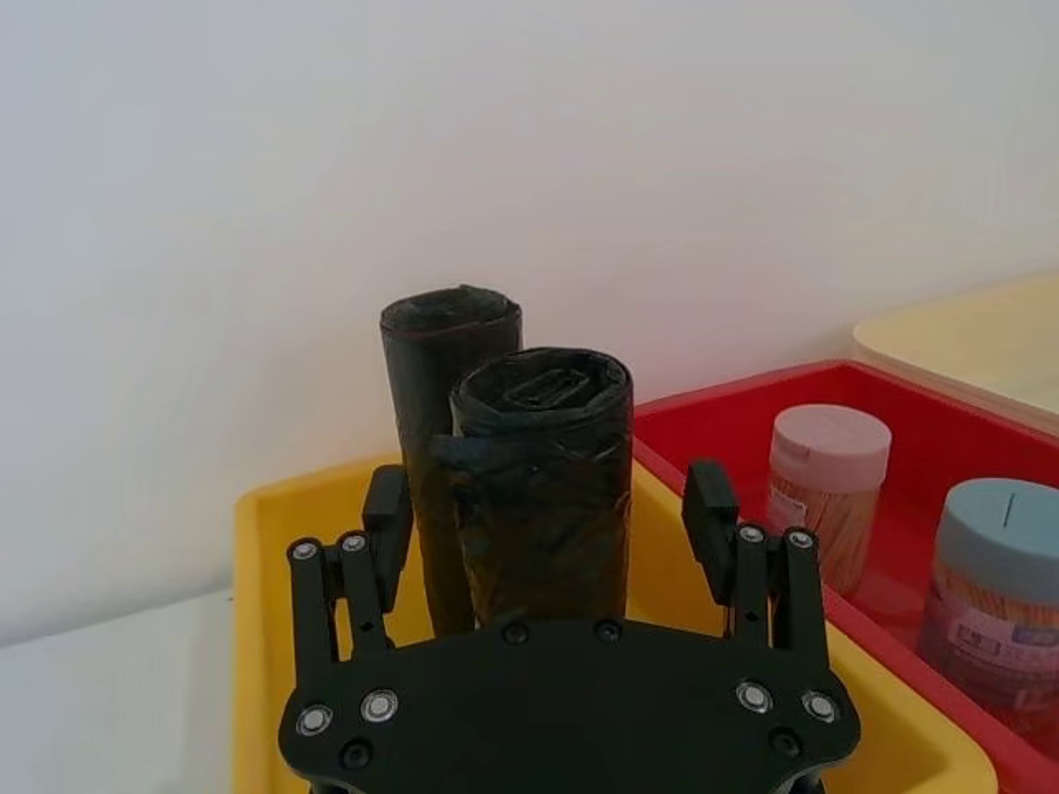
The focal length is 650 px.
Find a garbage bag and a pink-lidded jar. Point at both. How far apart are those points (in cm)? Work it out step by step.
Garbage bag: at (538, 455), depth ≈ 14.2 cm
Pink-lidded jar: at (829, 455), depth ≈ 27.2 cm
Gap in the image plane ≈ 12.5 cm
Depth gap = 27.2 - 14.2 = 13.0 cm
Total distance = √(gap in the image plane² + depth gap²) = √(12.5² + 13.0²) = 18.0 cm
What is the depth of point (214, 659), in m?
0.296
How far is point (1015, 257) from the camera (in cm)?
48.5
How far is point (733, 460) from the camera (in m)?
0.382
